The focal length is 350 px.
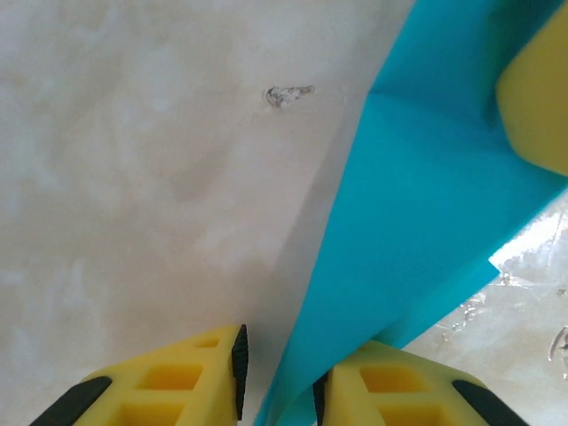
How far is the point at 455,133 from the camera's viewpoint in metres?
0.07

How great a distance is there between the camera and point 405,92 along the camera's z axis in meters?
0.08

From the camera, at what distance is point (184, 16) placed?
87mm

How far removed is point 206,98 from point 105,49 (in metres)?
0.03

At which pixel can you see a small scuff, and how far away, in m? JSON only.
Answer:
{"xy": [288, 93], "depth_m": 0.086}

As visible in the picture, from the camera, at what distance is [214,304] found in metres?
0.10

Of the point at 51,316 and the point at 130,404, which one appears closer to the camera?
the point at 130,404

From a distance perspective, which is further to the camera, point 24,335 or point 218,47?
point 24,335

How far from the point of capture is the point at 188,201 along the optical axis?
0.09 meters

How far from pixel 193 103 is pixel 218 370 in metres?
0.06

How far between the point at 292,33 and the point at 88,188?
6.9 centimetres

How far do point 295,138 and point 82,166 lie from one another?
0.06 m

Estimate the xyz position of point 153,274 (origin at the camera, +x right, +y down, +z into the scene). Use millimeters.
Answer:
(-35, 17, 98)

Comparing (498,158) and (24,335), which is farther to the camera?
(24,335)

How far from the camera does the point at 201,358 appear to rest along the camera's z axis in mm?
72

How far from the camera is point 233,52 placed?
8.7cm

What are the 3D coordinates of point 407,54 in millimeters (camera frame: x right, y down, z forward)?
(29, -36, 77)

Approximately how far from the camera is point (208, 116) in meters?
0.09
